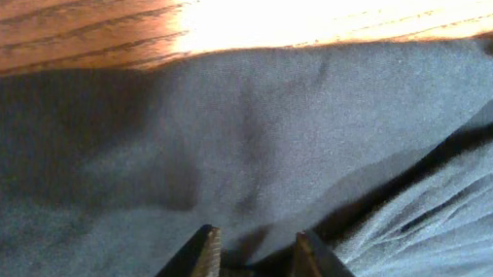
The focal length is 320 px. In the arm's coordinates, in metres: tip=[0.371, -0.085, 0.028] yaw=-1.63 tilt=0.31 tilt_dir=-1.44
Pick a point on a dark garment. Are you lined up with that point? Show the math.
Dark garment: pixel (389, 144)
Going straight down, the gripper lands at: (236, 193)
Offset right in the image: about 0.065 m
Offset up in the image: about 0.013 m
Image right, in the arm's axes = (cos(yaw), sin(yaw)) = (cos(-1.63), sin(-1.63)) = (-0.059, -0.998)
Image up, in the arm's axes = (-sin(yaw), cos(yaw)) = (0.998, -0.059)
Move = offset right * image right + offset up * image up = 0.065 * (-0.059, -0.998) + 0.013 * (0.998, -0.059) = (0.009, -0.066) m
Goal = tip + move = (0.371, -0.085) + (0.009, -0.066) = (0.380, -0.151) m
Length of the move = sqrt(0.009^2 + (-0.066)^2) = 0.067 m
Lined up (within 0.02 m)? 0.067 >= 0.02, so no
